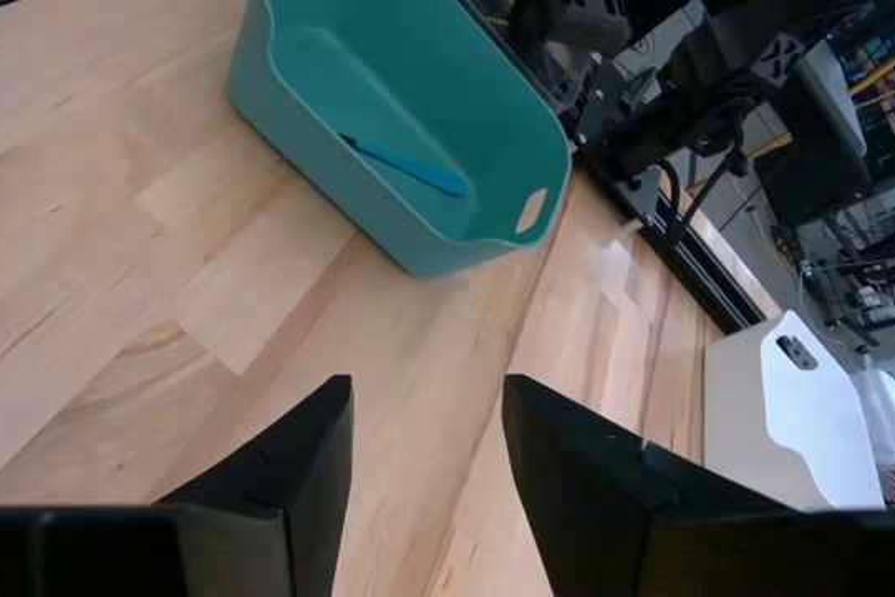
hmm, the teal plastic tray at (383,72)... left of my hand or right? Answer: left
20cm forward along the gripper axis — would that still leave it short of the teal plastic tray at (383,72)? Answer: Yes
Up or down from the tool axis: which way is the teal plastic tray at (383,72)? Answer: Up
